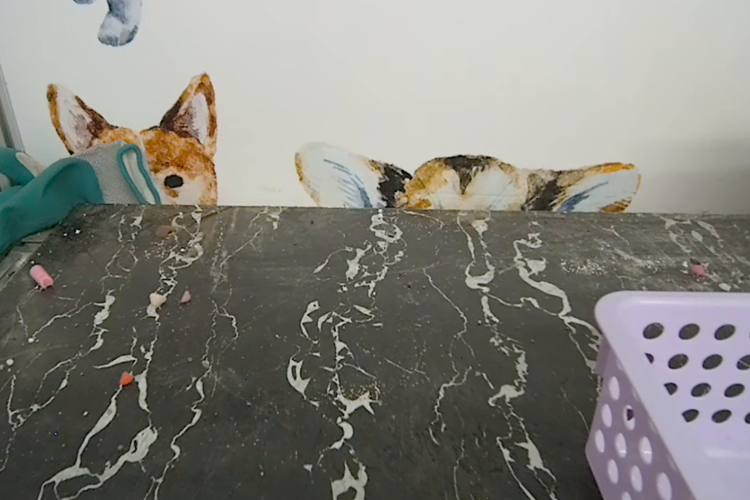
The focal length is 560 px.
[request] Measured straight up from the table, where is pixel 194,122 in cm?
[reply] Its height is 6.0 centimeters.
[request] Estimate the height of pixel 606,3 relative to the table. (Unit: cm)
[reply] It's 14.6 centimeters up.
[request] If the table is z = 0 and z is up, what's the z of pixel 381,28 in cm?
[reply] Its height is 13.1 centimeters.
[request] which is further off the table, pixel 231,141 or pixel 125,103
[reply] Pixel 125,103 is higher.
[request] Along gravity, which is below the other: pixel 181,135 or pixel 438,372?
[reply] It's pixel 438,372.
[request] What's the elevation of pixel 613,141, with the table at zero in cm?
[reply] It's 4.6 centimeters up.
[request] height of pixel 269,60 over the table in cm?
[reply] Its height is 10.8 centimeters.
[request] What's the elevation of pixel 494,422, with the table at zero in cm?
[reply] Its height is 0.0 centimeters.
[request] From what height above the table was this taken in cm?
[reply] The camera is at 22.2 centimeters.
